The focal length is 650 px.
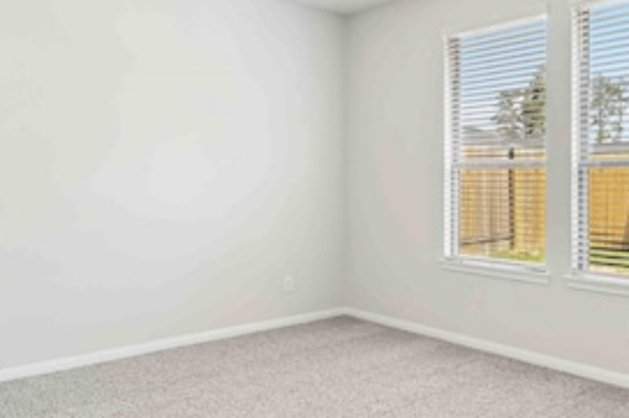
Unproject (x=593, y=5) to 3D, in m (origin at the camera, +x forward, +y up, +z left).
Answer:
(3.69, 1.20, -1.64)

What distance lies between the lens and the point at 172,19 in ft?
14.8

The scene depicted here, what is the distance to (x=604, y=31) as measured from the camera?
3.66m

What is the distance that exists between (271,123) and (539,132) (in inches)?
79.9

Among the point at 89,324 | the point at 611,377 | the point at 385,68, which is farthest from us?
the point at 385,68

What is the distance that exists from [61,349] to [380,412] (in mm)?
2078

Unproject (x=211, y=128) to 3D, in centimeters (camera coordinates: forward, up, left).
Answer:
(475, 59, 72)

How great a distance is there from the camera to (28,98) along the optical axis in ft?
13.1

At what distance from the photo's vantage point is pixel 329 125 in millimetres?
5407

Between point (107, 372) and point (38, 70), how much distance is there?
6.10ft

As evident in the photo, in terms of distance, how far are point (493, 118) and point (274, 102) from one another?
1693 mm

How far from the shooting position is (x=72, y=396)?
12.0ft

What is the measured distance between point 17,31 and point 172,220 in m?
1.51

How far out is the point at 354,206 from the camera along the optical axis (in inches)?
214

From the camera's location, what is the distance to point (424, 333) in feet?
15.8

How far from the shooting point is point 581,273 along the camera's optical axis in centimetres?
382

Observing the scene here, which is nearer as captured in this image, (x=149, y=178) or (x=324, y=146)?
(x=149, y=178)

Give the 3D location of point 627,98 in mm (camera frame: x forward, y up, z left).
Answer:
(3562, 635, -1785)

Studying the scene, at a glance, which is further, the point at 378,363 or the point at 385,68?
the point at 385,68

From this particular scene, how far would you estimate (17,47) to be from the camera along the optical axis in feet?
12.9

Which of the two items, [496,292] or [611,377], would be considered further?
[496,292]

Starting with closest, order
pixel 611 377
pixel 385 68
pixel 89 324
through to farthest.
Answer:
pixel 611 377 → pixel 89 324 → pixel 385 68

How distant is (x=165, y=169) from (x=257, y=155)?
2.46 feet
